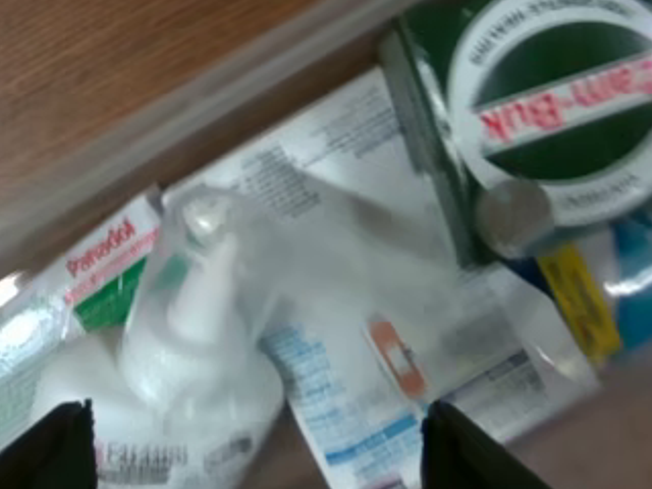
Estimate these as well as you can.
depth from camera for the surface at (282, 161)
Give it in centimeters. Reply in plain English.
From the lens, the surface at (282, 161) is about 18 cm away.
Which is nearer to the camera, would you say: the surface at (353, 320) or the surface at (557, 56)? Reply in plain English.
Of the two, the surface at (353, 320) and the surface at (557, 56), the one nearest the camera is the surface at (557, 56).
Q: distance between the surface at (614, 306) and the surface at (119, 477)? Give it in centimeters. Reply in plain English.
The 3D distance between the surface at (614, 306) and the surface at (119, 477) comes to 14 cm.
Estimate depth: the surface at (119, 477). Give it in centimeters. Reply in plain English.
The surface at (119, 477) sits 16 cm from the camera.
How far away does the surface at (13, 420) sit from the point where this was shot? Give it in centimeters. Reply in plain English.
Looking through the camera, the surface at (13, 420) is about 20 cm away.
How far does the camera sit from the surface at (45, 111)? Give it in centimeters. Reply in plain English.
The distance from the camera to the surface at (45, 111) is 21 cm.
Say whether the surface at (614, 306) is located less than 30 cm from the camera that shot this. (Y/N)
Y
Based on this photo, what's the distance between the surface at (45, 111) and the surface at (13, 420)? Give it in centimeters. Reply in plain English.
The real-world distance between the surface at (45, 111) and the surface at (13, 420) is approximately 10 cm.
